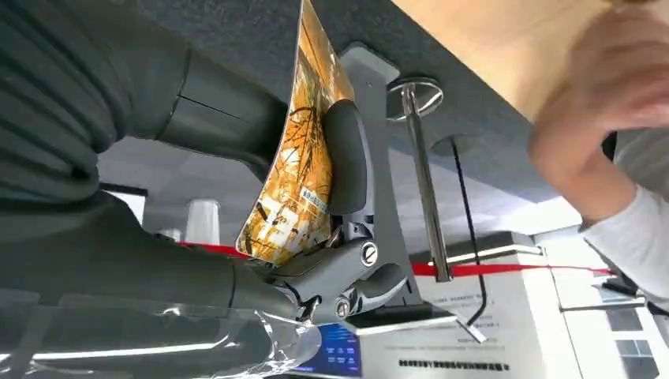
> Say the depth of pixel (400, 253).
It's about 122.3 cm away.
> Is pixel (413, 314) more remote from the camera than pixel (362, 329)? Write 1 for yes and 0 for no.
1
> Work out how far pixel (470, 260) is from the camera's viewpoint.
That's 514.7 cm.
> How far are pixel (400, 253) and pixel (362, 329) from each other?
Roughly 37.5 cm in a straight line.
> Give me the direct distance from pixel (413, 314) to pixel (470, 260).
The distance is about 448.8 cm.
